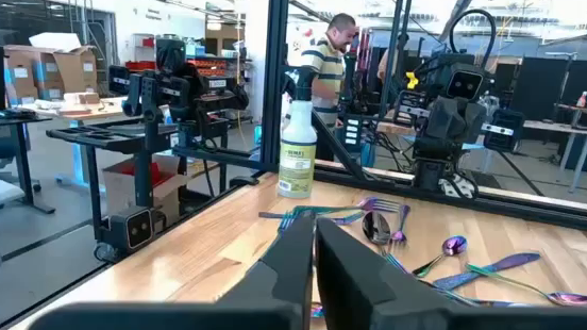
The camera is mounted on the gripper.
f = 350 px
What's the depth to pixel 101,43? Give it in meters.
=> Approximately 4.815 meters.
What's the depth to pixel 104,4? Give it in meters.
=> Approximately 4.722 meters.
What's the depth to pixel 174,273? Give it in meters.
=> Approximately 0.410 meters.
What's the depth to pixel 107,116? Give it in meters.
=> Approximately 2.597 meters.
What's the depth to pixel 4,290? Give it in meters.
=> Approximately 1.744 meters.
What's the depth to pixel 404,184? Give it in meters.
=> Approximately 0.775 meters.
